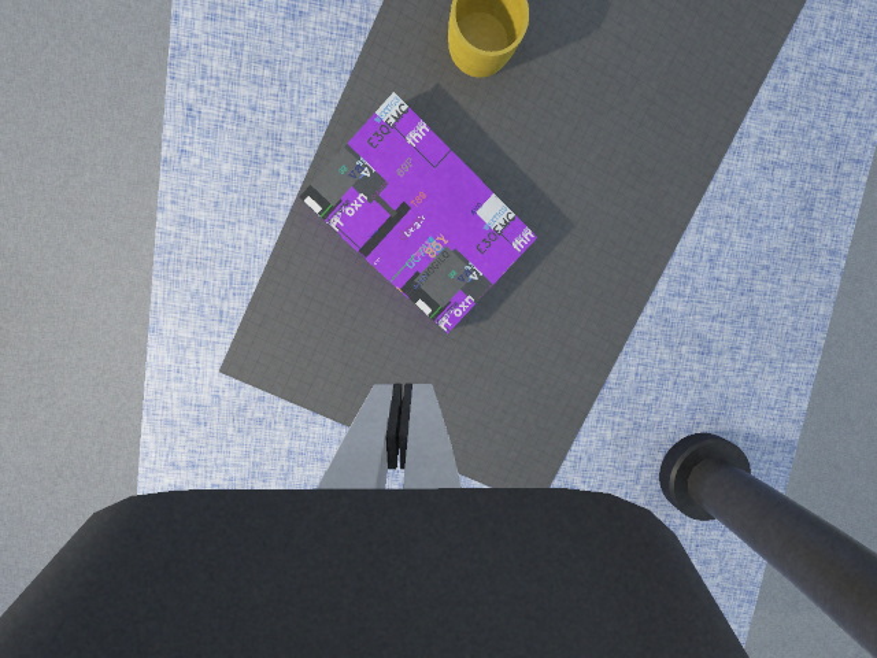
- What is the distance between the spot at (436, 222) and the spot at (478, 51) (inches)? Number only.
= 5.4
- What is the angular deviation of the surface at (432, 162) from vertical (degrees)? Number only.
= 90
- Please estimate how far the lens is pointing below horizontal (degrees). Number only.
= 81
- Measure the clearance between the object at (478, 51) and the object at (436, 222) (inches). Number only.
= 2.4
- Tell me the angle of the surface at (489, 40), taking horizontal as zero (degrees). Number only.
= 0
